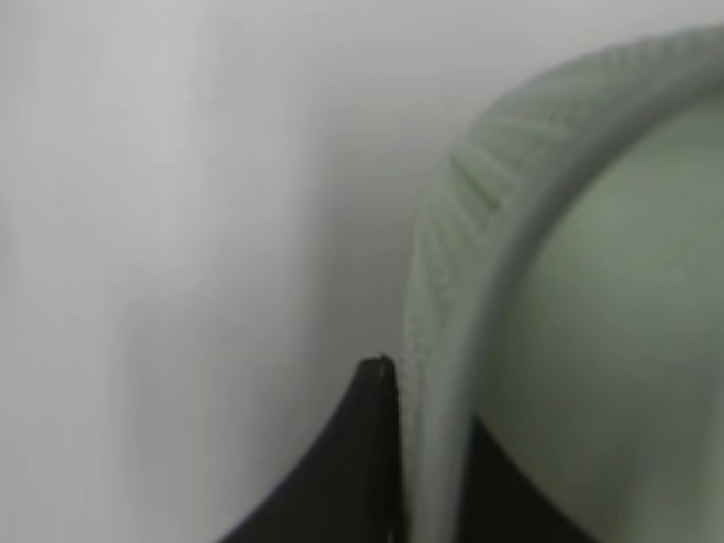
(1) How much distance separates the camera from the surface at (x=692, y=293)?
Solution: about 160mm
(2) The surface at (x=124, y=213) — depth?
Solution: about 174mm
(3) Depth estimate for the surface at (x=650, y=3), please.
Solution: about 175mm
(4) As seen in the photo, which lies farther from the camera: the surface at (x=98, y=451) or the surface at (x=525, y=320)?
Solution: the surface at (x=98, y=451)
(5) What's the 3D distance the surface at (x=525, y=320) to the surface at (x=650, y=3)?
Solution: about 90mm
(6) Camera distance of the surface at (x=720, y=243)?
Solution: about 158mm
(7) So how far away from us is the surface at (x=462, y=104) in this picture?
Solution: about 176mm
